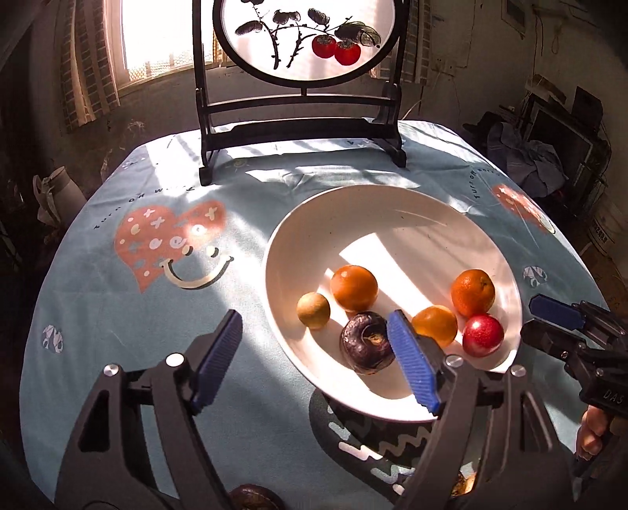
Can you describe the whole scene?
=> A round white plate holding several fruits, some of them orange, sits on a table with a light blue printed cover. A dark stand with a round panel decorated with red fruit stands behind it, and dark gripper fingers with blue pads reach in from the front. Sunlight comes through a window into a cluttered room.
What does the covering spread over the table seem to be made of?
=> It seems to be made of fabric or a similar soft sheet material.
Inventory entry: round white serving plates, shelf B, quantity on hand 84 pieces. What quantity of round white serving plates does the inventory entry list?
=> The entry lists 84 pieces.
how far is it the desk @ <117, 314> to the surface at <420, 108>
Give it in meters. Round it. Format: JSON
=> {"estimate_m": 1.28}
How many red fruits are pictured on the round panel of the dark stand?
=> There are two red fruits pictured on the panel.
